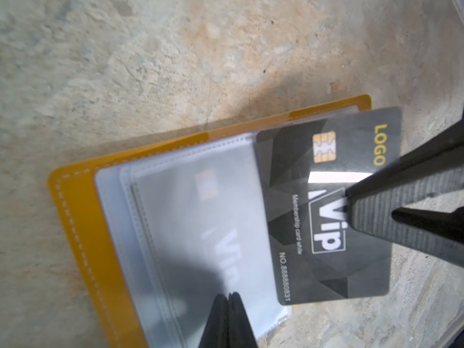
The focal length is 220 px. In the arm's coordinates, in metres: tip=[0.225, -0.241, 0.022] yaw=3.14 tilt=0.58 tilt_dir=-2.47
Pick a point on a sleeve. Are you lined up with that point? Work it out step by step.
Sleeve: pixel (225, 251)
Where the gripper would land: (222, 292)
Gap right in the image ≈ 0.001 m
Gap up in the image ≈ 0.018 m
Image right, in the arm's axes = (cos(yaw), sin(yaw)) = (cos(3.14), sin(3.14)) = (-1.000, 0.002)
Image up, in the arm's axes = (-sin(yaw), cos(yaw)) = (-0.002, -1.000)
Move = gap right * image right + gap up * image up = 0.001 * (-1.000, 0.002) + 0.018 * (-0.002, -1.000) = (-0.001, -0.018) m
Target = tip + move = (0.225, -0.241) + (-0.001, -0.018) = (0.224, -0.259) m
Distance to move = sqrt((-0.001)^2 + (-0.018)^2) = 0.018 m
Lined up (within 0.02 m)? 0.018 < 0.02, so yes
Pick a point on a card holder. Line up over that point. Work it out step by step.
Card holder: pixel (75, 214)
Where the gripper would land: (222, 292)
Gap right in the image ≈ -0.053 m
Gap up in the image ≈ 0.040 m
Image right, in the arm's axes = (cos(yaw), sin(yaw)) = (cos(3.14), sin(3.14)) = (-1.000, 0.002)
Image up, in the arm's axes = (-sin(yaw), cos(yaw)) = (-0.002, -1.000)
Move = gap right * image right + gap up * image up = -0.053 * (-1.000, 0.002) + 0.040 * (-0.002, -1.000) = (0.053, -0.040) m
Target = tip + move = (0.225, -0.241) + (0.053, -0.040) = (0.278, -0.281) m
Distance to move = sqrt(0.053^2 + (-0.040)^2) = 0.066 m
Lined up already (within 0.02 m)? 0.066 >= 0.02, so no
